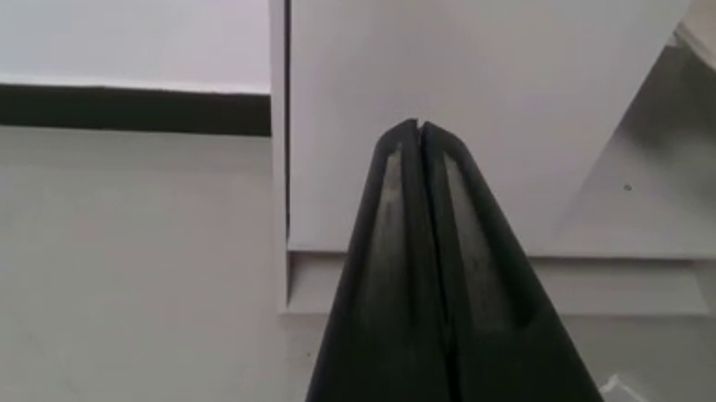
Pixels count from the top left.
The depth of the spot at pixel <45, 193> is 78.4 cm.
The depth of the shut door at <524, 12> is 39.7 cm.
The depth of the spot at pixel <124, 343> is 69.3 cm.
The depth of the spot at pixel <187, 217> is 78.7 cm.
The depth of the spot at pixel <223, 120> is 84.1 cm.
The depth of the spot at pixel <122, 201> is 79.0 cm.
